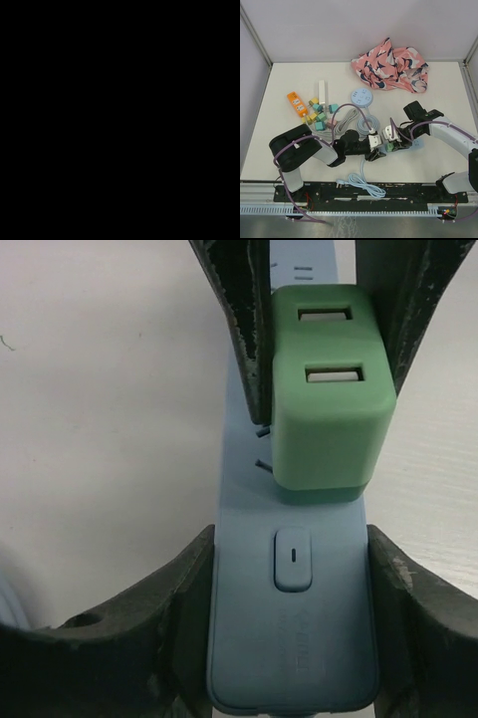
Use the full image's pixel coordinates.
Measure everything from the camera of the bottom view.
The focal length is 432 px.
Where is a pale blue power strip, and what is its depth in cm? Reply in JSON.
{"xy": [291, 639], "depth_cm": 10.7}
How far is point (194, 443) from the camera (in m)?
0.199
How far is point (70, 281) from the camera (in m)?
0.242
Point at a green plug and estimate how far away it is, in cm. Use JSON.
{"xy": [332, 430], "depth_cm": 9.1}
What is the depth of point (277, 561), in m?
0.114
